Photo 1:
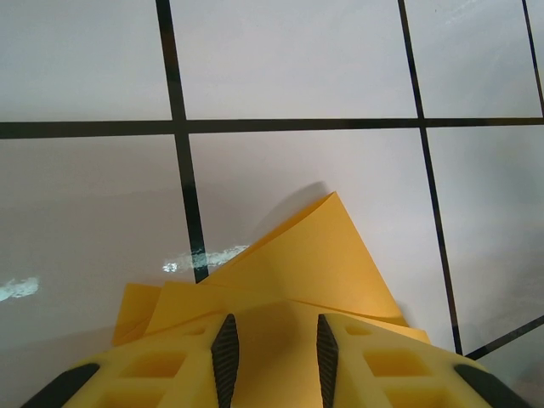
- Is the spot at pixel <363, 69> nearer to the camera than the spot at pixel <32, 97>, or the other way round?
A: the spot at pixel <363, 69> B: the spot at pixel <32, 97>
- B
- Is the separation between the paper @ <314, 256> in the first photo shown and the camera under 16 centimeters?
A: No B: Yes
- B
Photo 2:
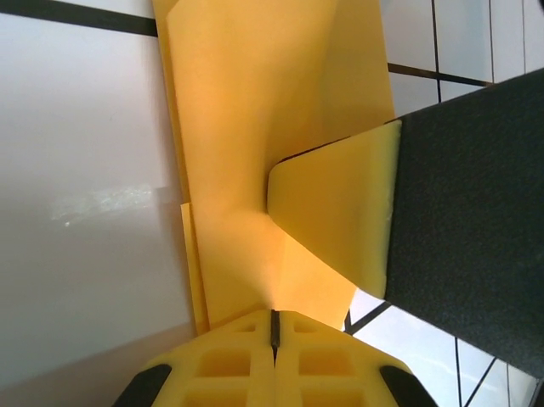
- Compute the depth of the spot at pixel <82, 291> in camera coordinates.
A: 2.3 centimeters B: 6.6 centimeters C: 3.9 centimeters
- B
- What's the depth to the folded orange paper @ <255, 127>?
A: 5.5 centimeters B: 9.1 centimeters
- B
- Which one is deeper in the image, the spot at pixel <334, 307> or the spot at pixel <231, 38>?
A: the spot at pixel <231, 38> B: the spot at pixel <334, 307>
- B
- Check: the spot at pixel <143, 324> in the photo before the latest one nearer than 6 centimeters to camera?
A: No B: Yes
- A
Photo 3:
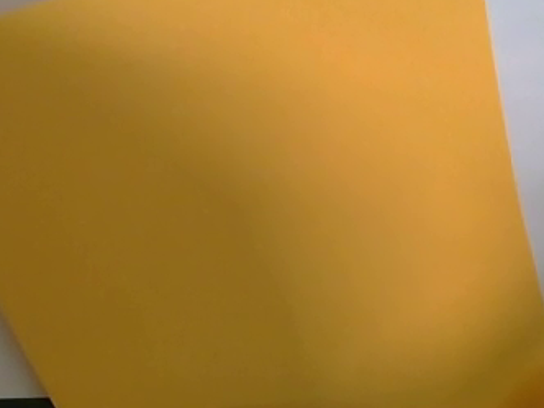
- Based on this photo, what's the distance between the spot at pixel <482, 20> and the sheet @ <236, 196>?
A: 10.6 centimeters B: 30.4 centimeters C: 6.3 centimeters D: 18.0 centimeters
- C
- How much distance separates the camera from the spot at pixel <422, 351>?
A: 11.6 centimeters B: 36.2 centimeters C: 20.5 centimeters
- A
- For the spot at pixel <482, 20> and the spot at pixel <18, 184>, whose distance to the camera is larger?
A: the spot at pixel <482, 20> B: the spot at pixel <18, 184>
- A
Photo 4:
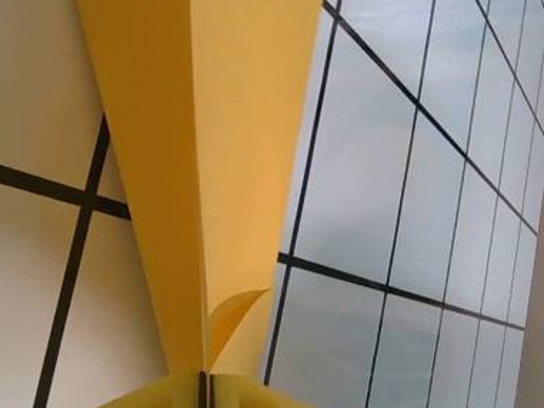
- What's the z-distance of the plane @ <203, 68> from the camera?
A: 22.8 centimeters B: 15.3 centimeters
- B
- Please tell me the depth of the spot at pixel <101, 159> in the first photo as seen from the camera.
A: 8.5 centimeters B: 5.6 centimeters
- A
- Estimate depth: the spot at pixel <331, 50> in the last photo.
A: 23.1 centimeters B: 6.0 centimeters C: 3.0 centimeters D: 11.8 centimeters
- A
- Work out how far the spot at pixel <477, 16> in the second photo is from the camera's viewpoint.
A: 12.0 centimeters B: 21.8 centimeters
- B
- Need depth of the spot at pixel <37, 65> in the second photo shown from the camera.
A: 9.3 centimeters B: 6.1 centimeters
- B
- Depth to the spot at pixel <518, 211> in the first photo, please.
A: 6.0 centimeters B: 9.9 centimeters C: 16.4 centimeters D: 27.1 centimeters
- C
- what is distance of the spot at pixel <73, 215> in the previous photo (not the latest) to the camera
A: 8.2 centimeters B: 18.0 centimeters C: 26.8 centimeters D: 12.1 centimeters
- A
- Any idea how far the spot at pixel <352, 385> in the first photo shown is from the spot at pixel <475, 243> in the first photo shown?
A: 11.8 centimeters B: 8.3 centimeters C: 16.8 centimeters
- A
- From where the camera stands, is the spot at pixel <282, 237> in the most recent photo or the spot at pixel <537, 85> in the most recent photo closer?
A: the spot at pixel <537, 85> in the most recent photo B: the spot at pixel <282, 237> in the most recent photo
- B
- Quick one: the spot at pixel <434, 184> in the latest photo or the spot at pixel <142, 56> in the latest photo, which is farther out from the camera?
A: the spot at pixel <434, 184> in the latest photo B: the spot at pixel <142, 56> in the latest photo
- A
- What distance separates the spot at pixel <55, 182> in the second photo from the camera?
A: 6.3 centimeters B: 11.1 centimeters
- A
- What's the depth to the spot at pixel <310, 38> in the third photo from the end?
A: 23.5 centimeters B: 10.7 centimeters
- B
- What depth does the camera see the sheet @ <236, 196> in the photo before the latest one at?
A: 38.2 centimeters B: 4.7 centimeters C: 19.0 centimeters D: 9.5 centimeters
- D
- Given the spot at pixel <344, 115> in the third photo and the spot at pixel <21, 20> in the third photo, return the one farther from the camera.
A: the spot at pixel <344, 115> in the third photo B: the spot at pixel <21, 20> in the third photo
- A
